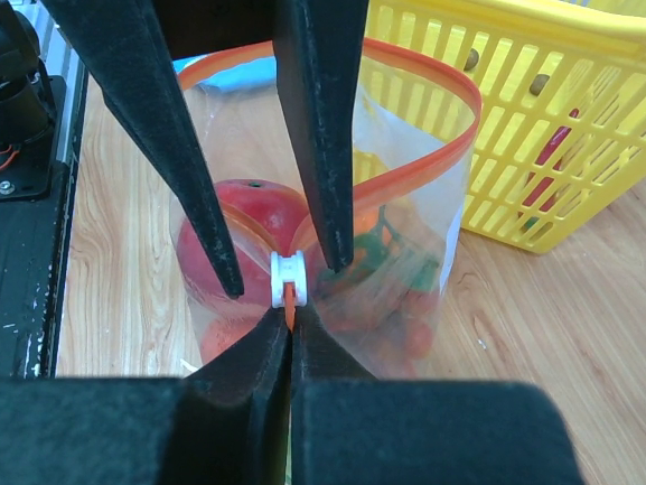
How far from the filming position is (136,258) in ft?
1.316

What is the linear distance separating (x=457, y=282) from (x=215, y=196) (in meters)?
0.351

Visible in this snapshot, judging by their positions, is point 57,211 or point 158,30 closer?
point 158,30

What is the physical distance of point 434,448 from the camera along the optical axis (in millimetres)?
30

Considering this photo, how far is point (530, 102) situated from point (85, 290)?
388mm

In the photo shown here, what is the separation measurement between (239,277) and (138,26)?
0.199 ft

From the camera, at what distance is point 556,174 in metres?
0.339

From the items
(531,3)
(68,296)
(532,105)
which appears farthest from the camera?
(68,296)

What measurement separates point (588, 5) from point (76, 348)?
729 millimetres

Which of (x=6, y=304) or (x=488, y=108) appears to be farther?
(x=6, y=304)

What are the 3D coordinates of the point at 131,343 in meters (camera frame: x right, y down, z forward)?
(-0.158, 0.083, 0.354)

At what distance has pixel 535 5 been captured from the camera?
23.8 centimetres

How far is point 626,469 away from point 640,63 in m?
0.289

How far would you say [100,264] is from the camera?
393 mm

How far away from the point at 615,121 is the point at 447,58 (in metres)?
0.117

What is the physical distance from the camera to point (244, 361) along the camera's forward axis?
0.285 feet

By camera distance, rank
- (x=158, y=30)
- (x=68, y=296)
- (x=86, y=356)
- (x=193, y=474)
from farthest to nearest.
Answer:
(x=68, y=296) > (x=86, y=356) > (x=158, y=30) > (x=193, y=474)

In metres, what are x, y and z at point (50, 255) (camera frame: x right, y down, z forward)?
(-0.252, 0.012, 0.395)

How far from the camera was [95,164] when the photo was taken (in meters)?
0.464

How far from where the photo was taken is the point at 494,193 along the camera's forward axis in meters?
0.382

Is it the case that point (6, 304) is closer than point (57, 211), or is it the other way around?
point (6, 304)

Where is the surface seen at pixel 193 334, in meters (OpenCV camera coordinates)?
(-0.109, 0.077, 0.362)

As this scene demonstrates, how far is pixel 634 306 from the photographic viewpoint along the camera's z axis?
414 millimetres
